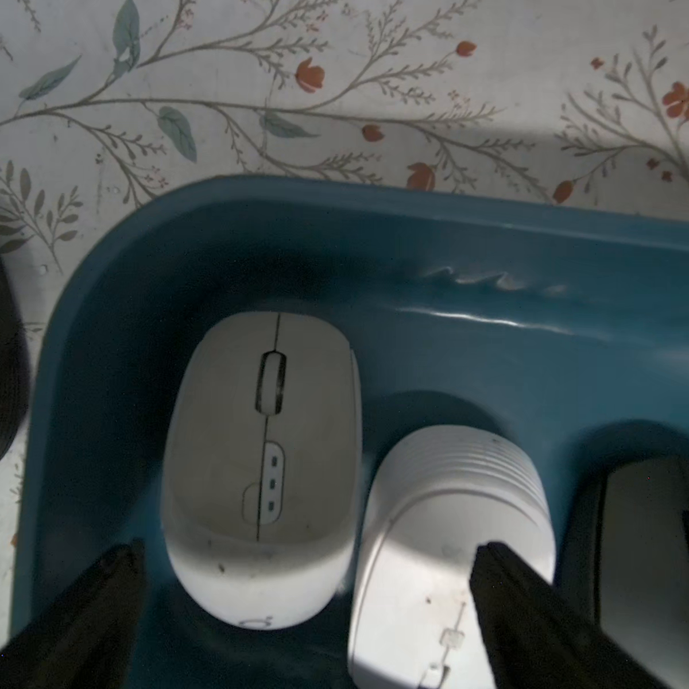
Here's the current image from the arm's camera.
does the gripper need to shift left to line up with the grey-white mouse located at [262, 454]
yes

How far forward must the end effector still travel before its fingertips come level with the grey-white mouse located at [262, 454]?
about 2.6 centimetres

